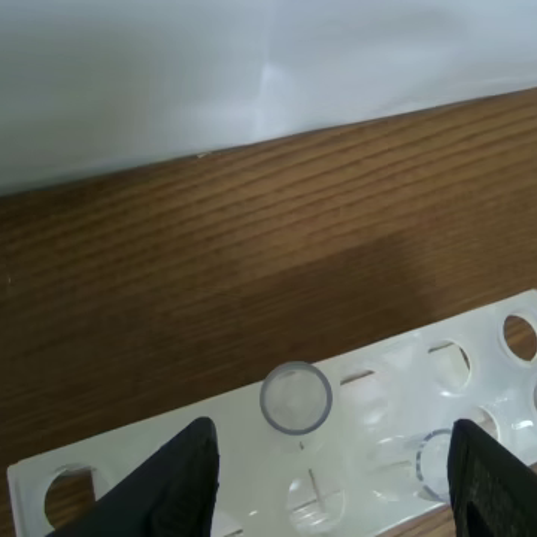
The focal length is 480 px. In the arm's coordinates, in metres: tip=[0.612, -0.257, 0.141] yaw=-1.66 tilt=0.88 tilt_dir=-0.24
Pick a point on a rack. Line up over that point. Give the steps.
Rack: pixel (239, 433)
Spot straight below the gripper: (298, 456)
Gap right in the image ≈ -0.019 m
Gap up in the image ≈ 0.005 m
Image right, in the arm's axes = (cos(yaw), sin(yaw)) = (cos(-1.66), sin(-1.66)) = (-0.089, -0.996)
Image up, in the arm's axes = (-sin(yaw), cos(yaw)) = (0.996, -0.089)
Move = gap right · image right + gap up · image up = -0.019 · (-0.089, -0.996) + 0.005 · (0.996, -0.089) = (0.007, 0.018) m
Goal = tip + move = (0.612, -0.257) + (0.007, 0.018) = (0.619, -0.239) m
Distance to move = √(0.007² + 0.018²) = 0.019 m
Lined up to begin with (within 0.02 m)? 0.019 < 0.02, so yes
